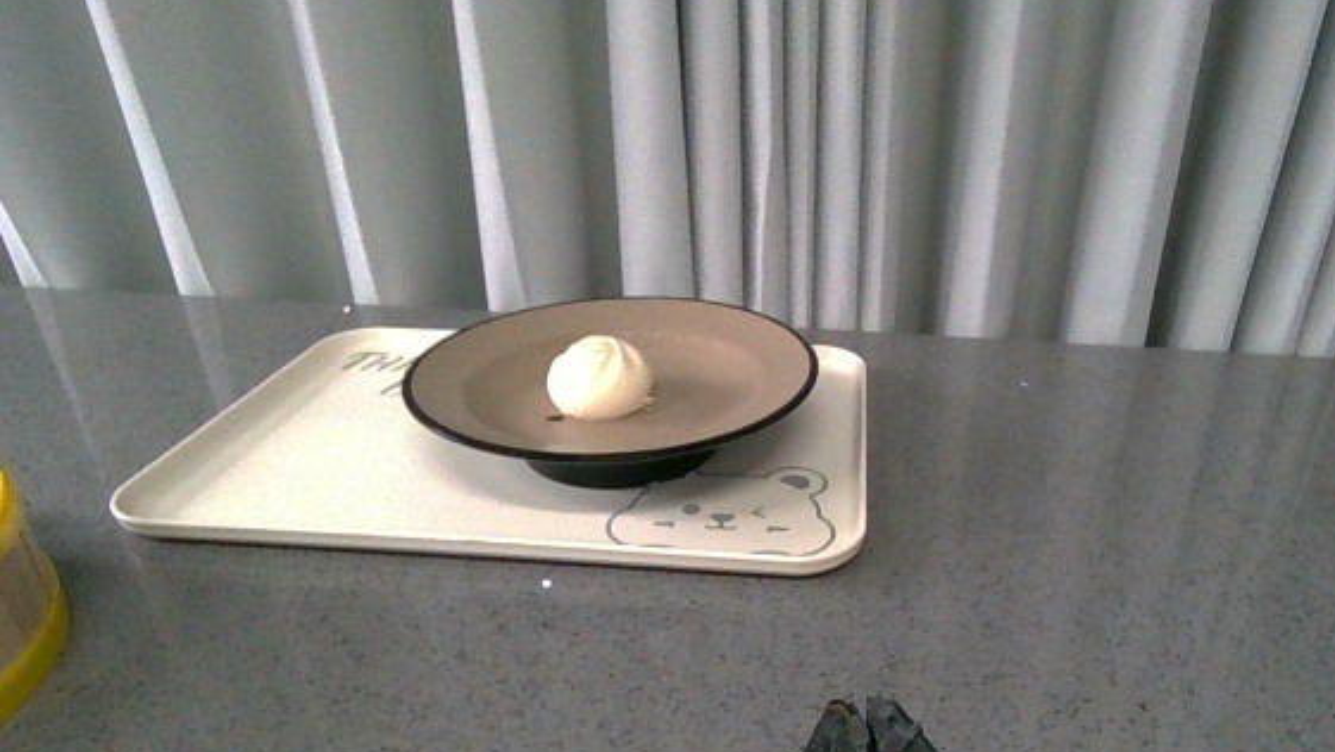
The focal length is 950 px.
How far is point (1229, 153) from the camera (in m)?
0.636
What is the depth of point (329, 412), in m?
0.583
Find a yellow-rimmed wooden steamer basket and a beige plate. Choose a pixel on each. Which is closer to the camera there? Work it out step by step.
Yellow-rimmed wooden steamer basket: at (34, 612), depth ≈ 37.2 cm
Beige plate: at (731, 370), depth ≈ 56.7 cm
Depths: 37.2 < 56.7
Answer: yellow-rimmed wooden steamer basket
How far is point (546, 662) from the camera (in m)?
0.383
